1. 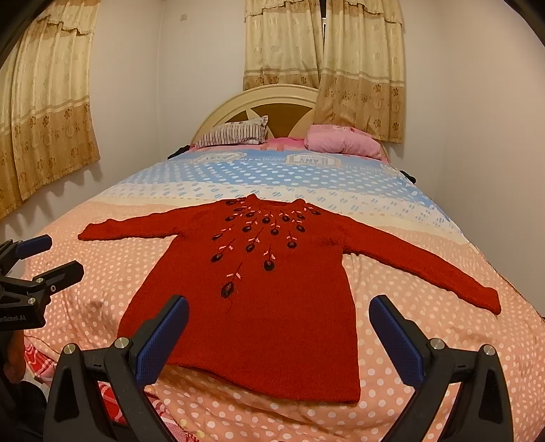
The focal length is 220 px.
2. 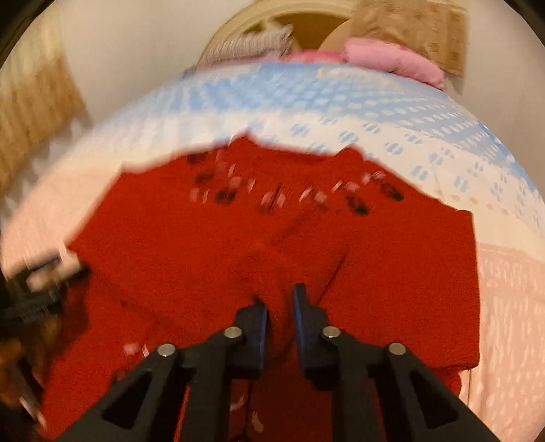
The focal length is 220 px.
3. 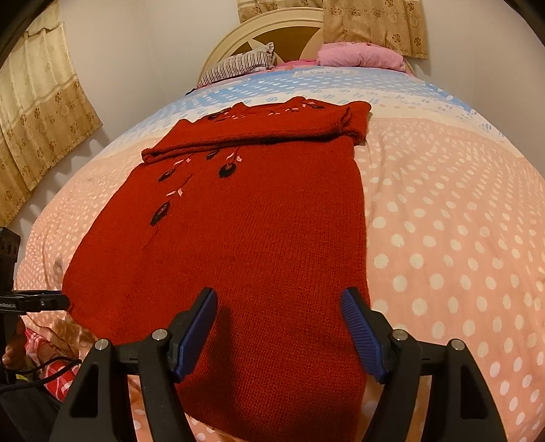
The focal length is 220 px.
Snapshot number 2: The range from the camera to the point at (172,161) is 28.9 centimeters.
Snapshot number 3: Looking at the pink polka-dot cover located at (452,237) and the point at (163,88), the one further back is the point at (163,88).
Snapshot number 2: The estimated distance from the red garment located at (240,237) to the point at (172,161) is 19.1 centimeters.
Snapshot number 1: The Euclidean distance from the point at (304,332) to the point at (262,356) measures 6.4 centimeters.
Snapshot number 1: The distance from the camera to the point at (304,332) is 25.5 centimeters.
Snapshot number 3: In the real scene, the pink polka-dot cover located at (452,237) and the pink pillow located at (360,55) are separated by 133.3 centimeters, point to point.
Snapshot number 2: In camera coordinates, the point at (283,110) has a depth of 38.8 centimeters.
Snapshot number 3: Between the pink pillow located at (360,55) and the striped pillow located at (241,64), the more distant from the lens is the striped pillow.
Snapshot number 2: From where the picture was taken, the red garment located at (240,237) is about 18.3 centimeters away.
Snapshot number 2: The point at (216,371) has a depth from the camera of 5.6 centimeters.
